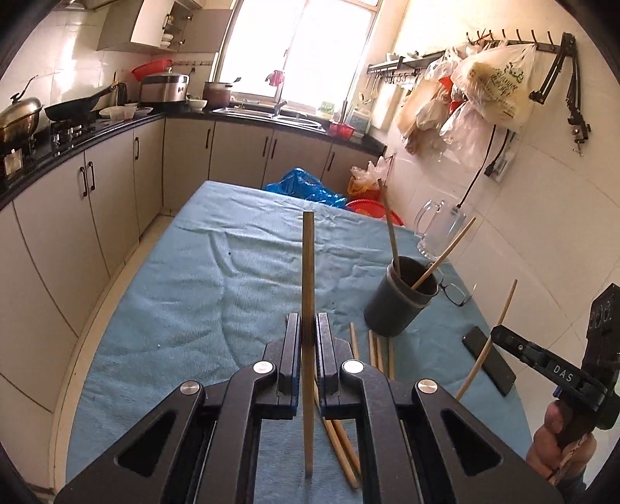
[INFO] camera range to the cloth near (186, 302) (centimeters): 28
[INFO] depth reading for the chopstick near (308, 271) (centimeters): 11
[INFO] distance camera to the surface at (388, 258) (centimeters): 51
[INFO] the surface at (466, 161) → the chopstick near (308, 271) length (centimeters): 82
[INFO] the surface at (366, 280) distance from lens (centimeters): 43
